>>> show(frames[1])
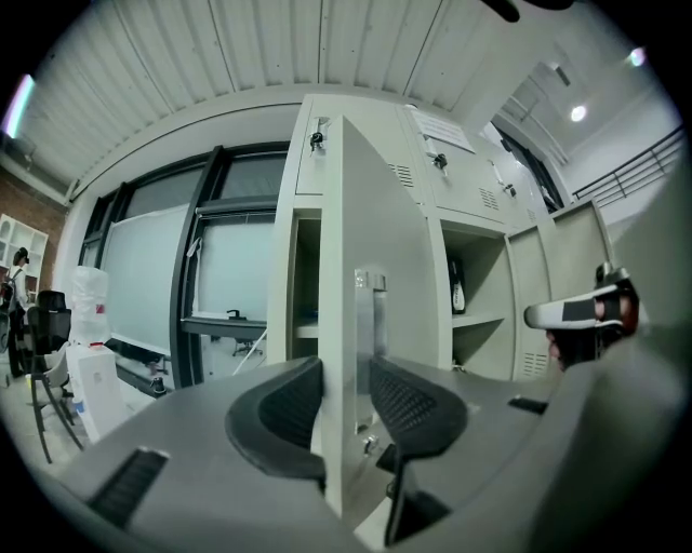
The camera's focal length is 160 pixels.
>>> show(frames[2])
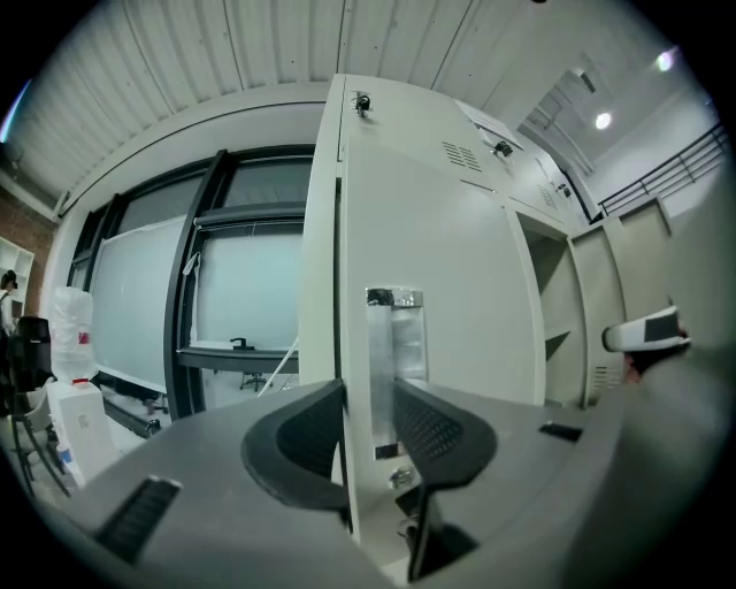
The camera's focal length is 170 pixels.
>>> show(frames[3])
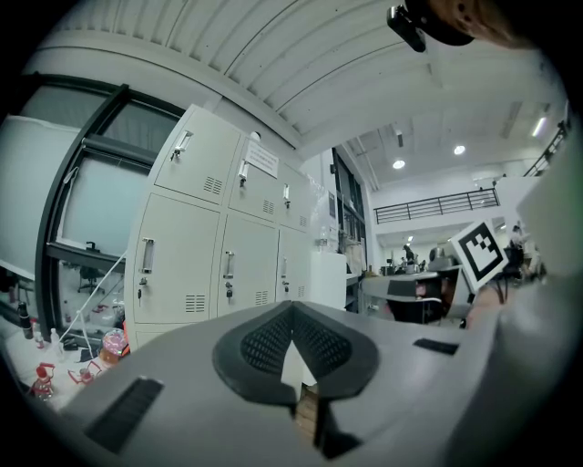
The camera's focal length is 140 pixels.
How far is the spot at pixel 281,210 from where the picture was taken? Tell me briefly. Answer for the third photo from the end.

Estimated at 27.0 cm.

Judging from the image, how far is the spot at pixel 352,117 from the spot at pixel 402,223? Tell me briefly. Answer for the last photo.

Around 559.2 cm, point to point.

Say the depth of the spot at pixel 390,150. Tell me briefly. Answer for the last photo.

Approximately 393.6 cm.

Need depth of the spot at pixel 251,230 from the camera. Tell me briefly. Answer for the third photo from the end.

Depth: 104.6 cm.

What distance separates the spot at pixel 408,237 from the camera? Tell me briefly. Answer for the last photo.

The depth is 498.8 cm.

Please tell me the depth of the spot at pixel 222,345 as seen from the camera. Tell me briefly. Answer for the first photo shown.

I'd say 105.9 cm.

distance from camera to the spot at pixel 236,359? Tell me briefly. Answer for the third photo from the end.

Close to 105.3 cm.

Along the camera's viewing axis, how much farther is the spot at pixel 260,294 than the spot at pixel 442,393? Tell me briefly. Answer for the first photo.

I'd say 93.0 cm.

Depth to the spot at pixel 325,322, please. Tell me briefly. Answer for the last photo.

Close to 7.4 cm.

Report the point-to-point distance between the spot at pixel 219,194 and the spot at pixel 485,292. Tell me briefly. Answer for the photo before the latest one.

Best guess: 169.2 cm.

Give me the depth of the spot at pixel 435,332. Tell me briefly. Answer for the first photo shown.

The depth is 24.8 cm.

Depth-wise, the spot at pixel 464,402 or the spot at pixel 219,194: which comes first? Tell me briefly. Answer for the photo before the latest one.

That's the spot at pixel 464,402.

